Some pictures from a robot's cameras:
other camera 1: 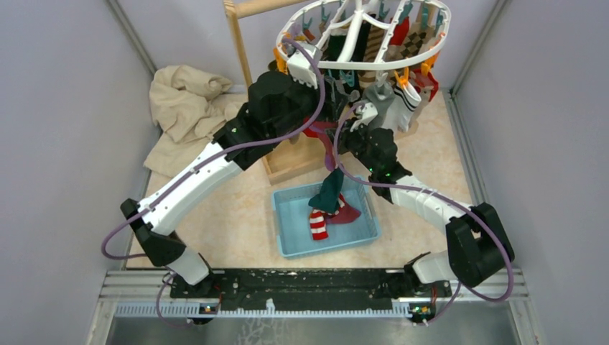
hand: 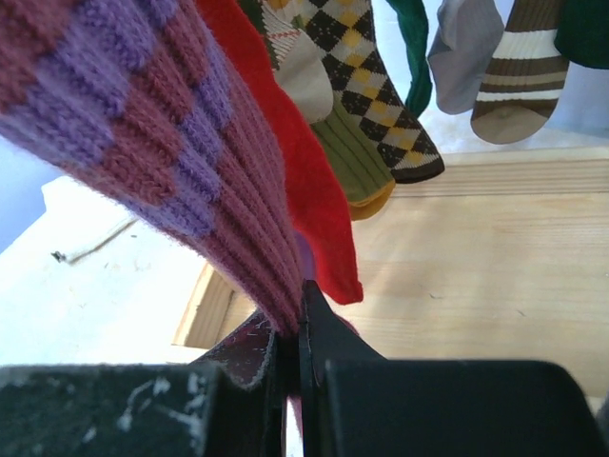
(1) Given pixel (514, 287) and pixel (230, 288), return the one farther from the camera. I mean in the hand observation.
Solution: pixel (230, 288)
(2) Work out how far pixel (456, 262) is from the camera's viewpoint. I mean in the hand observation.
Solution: 38.5 centimetres
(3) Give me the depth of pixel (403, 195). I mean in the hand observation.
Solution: 45.1 centimetres
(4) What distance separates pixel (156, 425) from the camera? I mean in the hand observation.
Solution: 3.0 centimetres
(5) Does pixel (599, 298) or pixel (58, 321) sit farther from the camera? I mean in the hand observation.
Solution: pixel (58, 321)
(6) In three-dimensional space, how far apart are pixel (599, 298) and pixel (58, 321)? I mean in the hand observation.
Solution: 57.3 centimetres
